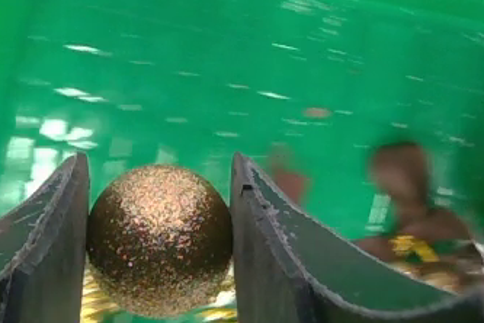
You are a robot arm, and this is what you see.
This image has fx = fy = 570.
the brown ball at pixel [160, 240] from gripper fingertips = 30 millimeters.
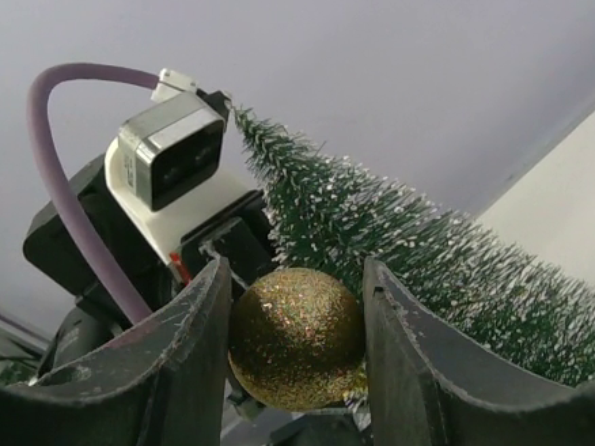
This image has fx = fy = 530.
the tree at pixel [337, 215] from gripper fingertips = 44 millimeters.
